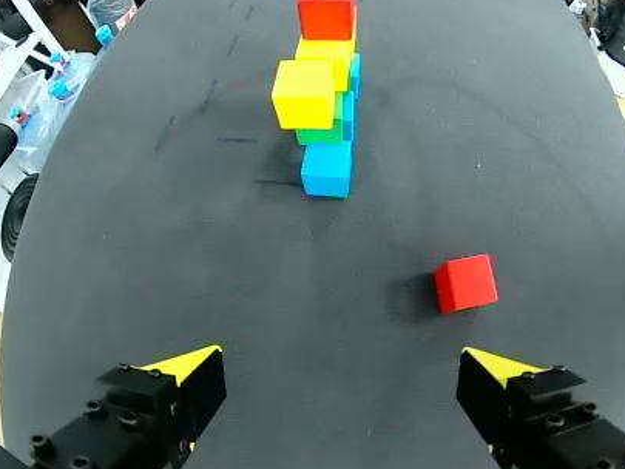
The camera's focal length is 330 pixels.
Sliding the blue cube near (327, 165) over to the red cube near (465, 281) would move it in the image in this vertical direction: down.
If the red cube near (465, 281) were picked up and set down at the blue cube near (327, 165), it would have traveled across the image to the left.
If the yellow cube near (303, 94) were picked up and set down at the red cube near (465, 281), it would have traveled across the image to the right.
For the yellow cube near (303, 94) versus the red cube near (465, 281) in the camera frame, the vertical direction is up.
